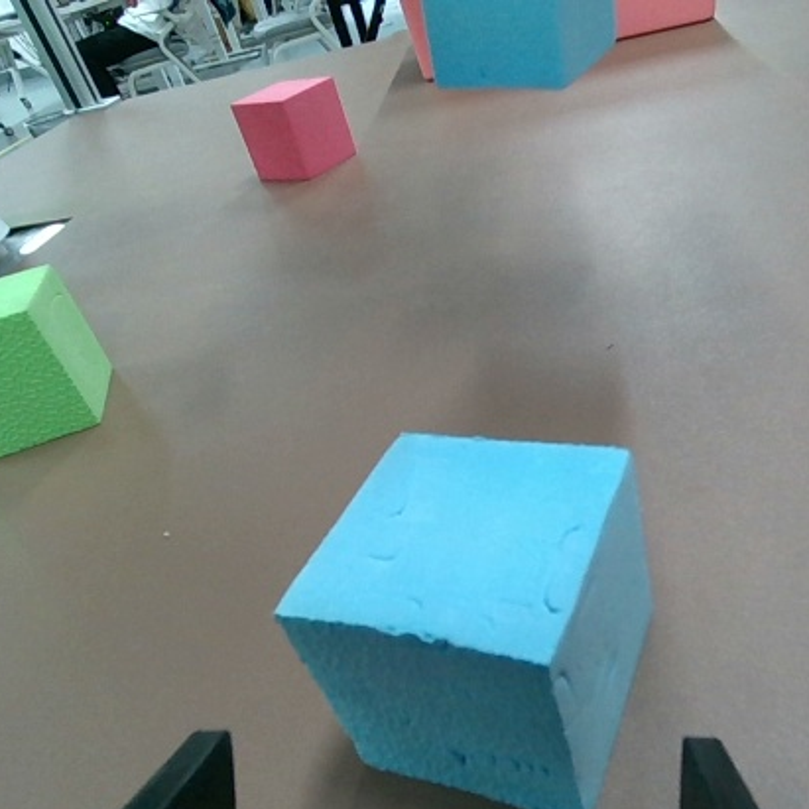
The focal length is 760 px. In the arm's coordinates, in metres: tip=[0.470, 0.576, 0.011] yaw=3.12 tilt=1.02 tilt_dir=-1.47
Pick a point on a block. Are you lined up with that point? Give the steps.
Block: pixel (467, 611)
Going straight down, the gripper lands at: (464, 752)
Offset right in the picture ≈ 0.010 m
Offset up in the picture ≈ 0.005 m
Picture right, in the arm's axes = (cos(yaw), sin(yaw)) = (cos(3.12), sin(3.12)) = (-1.000, 0.022)
Picture up, in the arm's axes = (-sin(yaw), cos(yaw)) = (-0.022, -1.000)
Move = offset right × picture right + offset up × picture up = 0.010 × (-1.000, 0.022) + 0.005 × (-0.022, -1.000) = (-0.010, -0.005) m
Target = tip + move = (0.470, 0.576) + (-0.010, -0.005) = (0.460, 0.571) m
Length of the move = √((-0.010)² + (-0.005)²) = 0.011 m
Lined up (within 0.02 m)? 0.011 < 0.02, so yes
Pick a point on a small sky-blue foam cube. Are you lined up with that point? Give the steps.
Small sky-blue foam cube: pixel (491, 44)
Going straight down, the gripper lands at: (464, 752)
Offset right in the picture ≈ 0.023 m
Offset up in the picture ≈ 0.247 m
Picture right, in the arm's axes = (cos(yaw), sin(yaw)) = (cos(3.12), sin(3.12)) = (-1.000, 0.022)
Picture up, in the arm's axes = (-sin(yaw), cos(yaw)) = (-0.022, -1.000)
Move = offset right × picture right + offset up × picture up = 0.023 × (-1.000, 0.022) + 0.247 × (-0.022, -1.000) = (-0.028, -0.246) m
Target = tip + move = (0.470, 0.576) + (-0.028, -0.246) = (0.442, 0.330) m
Length of the move = √((-0.028)² + (-0.246)²) = 0.248 m
Lined up (within 0.02 m)? 0.248 ≥ 0.02, so no
